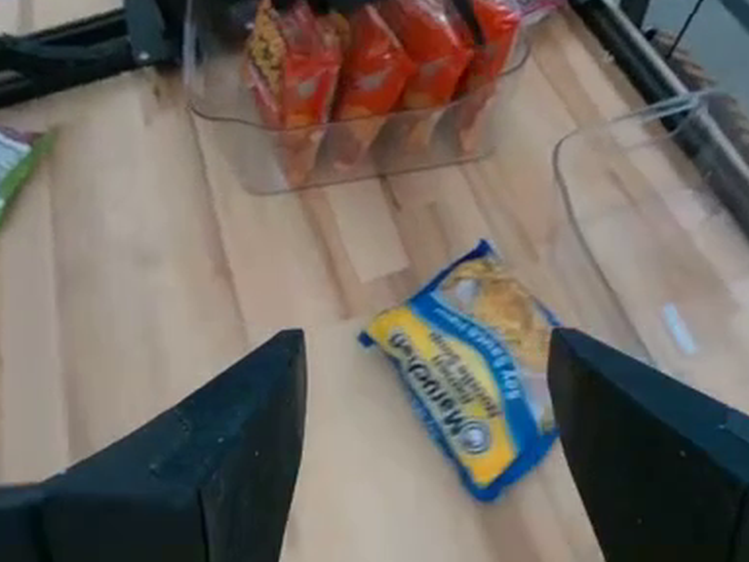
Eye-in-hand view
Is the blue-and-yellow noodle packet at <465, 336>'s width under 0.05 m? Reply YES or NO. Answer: NO.
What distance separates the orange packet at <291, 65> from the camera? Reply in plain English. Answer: Its depth is about 0.439 m.
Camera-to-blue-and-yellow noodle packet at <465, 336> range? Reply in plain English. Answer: 0.424 m.
